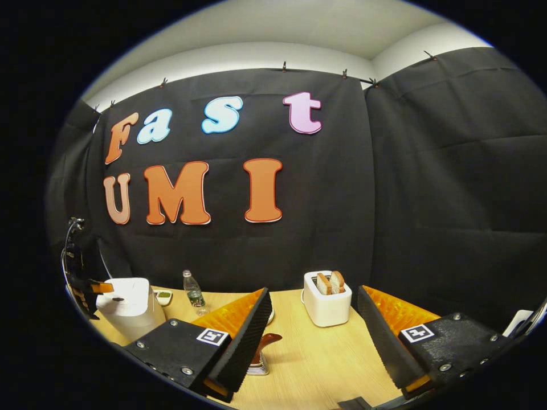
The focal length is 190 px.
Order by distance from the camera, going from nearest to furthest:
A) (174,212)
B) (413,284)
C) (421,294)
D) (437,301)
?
1. (437,301)
2. (421,294)
3. (413,284)
4. (174,212)

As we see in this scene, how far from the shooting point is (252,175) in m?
0.785

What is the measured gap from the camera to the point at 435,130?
0.464 metres

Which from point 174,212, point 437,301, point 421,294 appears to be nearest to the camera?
point 437,301

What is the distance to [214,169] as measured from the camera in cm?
76.9

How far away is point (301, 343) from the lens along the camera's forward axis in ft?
1.233

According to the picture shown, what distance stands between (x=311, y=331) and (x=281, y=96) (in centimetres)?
112.4

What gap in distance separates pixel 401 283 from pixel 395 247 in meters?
0.203

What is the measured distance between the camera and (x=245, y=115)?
766 millimetres

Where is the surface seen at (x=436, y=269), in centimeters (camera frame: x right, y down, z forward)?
(61.2, 28.7, 44.7)

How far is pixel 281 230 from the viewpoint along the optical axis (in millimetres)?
811

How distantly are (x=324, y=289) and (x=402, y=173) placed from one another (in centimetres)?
65.4

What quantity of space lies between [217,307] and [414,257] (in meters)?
0.870

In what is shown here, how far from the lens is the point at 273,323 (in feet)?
1.641

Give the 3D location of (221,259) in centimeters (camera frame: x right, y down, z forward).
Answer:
(-25.4, 28.4, 79.7)

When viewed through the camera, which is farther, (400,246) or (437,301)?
(400,246)

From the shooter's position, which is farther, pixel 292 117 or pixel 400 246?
pixel 292 117

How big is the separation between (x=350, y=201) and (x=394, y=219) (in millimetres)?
234

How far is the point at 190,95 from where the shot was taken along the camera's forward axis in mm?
737

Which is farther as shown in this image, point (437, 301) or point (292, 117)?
point (292, 117)

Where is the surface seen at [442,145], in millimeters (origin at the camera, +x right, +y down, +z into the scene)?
(638, -282, 443)

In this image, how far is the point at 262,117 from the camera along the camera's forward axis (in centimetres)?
77.3

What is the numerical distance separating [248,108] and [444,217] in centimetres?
100.8
